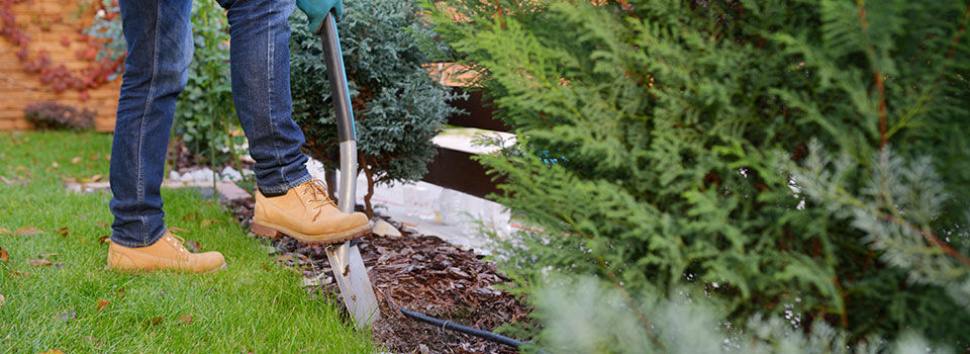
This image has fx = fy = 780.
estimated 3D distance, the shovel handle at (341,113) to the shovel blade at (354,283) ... 43cm
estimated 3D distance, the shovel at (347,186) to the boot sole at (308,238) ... 18cm
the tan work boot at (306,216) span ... 29cm
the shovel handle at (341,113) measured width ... 4cm
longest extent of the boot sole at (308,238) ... 30cm
